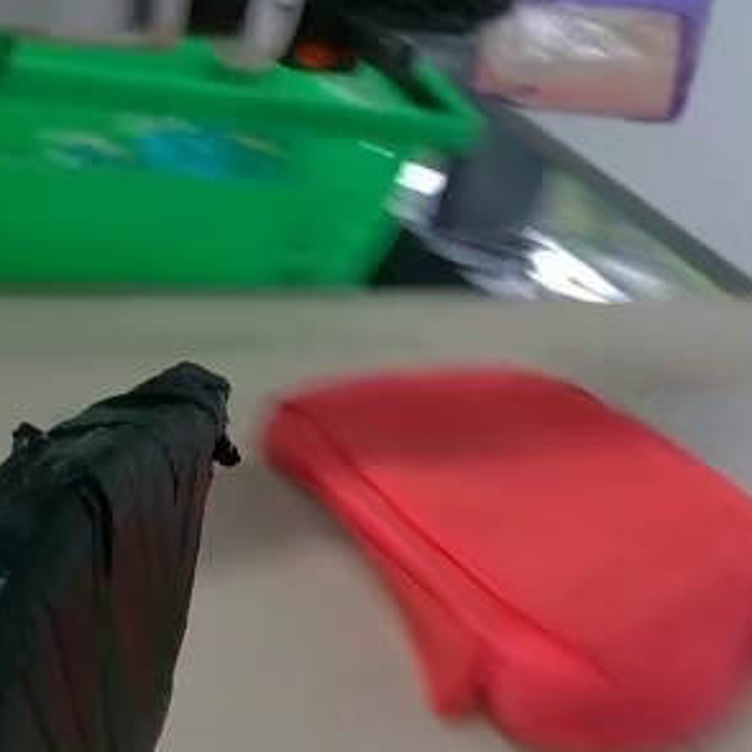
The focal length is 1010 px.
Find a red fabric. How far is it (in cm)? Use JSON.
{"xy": [594, 592], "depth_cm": 38.0}
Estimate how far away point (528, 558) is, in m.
0.392
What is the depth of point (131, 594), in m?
0.077
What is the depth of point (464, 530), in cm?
39.9
